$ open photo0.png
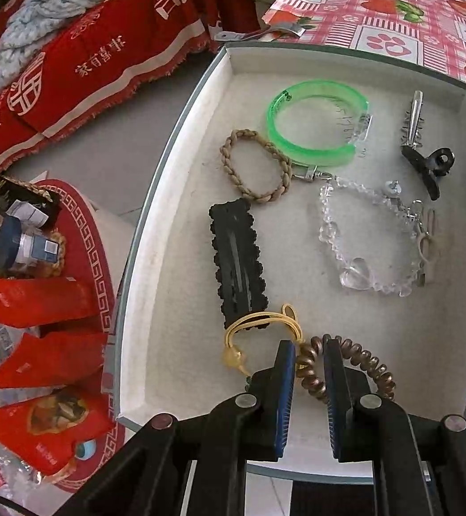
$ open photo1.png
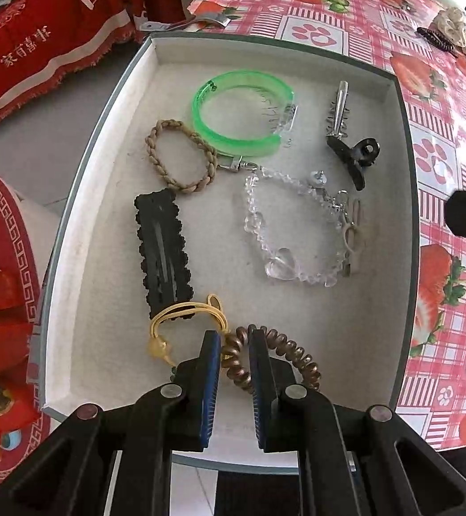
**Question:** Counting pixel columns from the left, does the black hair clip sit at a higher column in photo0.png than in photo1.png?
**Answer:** Yes.

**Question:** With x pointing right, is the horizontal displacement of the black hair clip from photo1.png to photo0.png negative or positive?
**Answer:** Positive.

